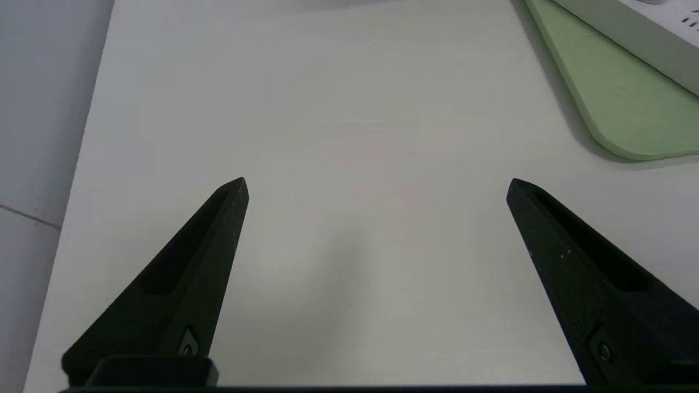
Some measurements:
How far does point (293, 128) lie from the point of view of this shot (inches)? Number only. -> 11.9
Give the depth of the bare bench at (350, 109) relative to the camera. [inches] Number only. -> 12.0
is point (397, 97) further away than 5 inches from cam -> yes
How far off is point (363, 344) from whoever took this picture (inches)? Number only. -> 9.0
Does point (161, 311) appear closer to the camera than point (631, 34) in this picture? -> yes
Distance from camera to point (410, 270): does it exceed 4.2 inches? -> yes
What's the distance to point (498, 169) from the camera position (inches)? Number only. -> 10.6
